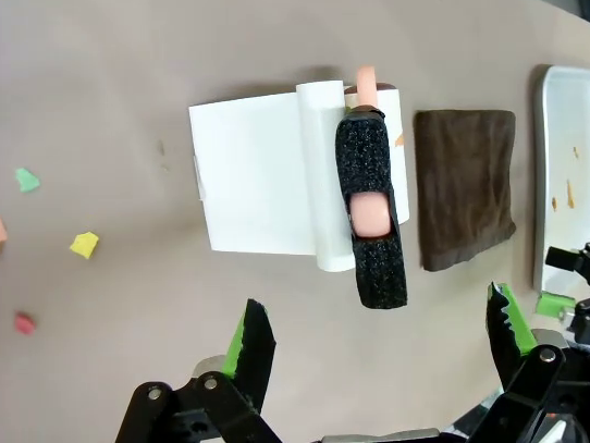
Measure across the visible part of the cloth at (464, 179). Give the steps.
Physical size ≈ 16.3 cm
Edges: (464, 111), (465, 260)
Size in pixels = sqrt((465 - 464)^2 + (260 - 111)^2) = 149 px
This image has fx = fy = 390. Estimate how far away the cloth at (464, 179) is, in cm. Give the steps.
Distance = focal length * physical size / size in pixels = 390 * 16.3 / 149 = 42.7 cm
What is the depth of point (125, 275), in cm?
23.7
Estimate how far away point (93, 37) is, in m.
0.20
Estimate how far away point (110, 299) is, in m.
0.23
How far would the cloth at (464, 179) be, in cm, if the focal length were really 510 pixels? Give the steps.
Distance = focal length * physical size / size in pixels = 510 * 16.3 / 149 = 55.8 cm
